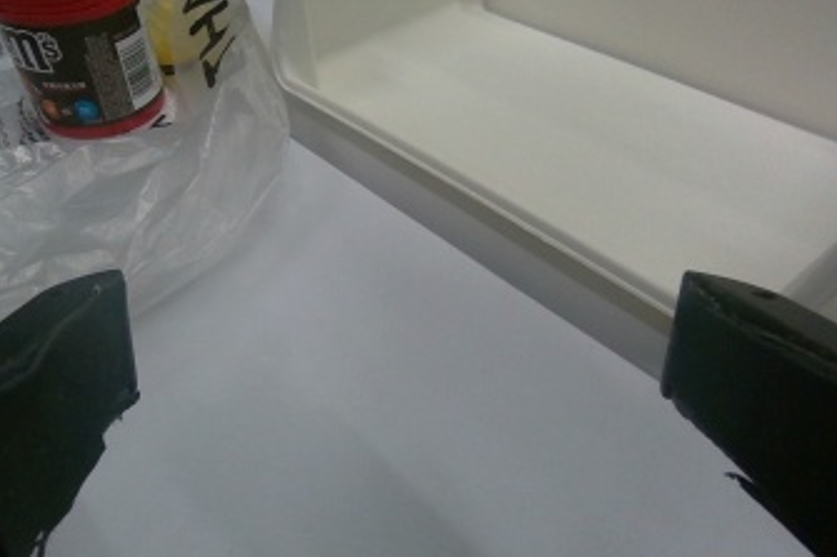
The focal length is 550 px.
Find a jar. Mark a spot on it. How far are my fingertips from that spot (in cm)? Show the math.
Where the fingertips would meet: at (391, 288), depth ≈ 11.2 cm
Jar: at (71, 46), depth ≈ 23.6 cm
Ahead = object depth - fingertip depth = 23.6 - 11.2 = 12.4 cm
Right of the fingertips ≈ -13.0 cm
Down from the fingertips ≈ -9.9 cm
Distance = sqrt(ahead^2 + right^2 + down^2) = sqrt(12.4^2 + (-13.0)^2 + (-9.9)^2) = 20.5 cm
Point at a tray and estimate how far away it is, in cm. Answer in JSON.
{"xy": [620, 146], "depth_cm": 27.0}
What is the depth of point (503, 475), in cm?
16.1
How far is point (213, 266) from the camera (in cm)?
21.2
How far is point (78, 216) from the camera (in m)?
0.188
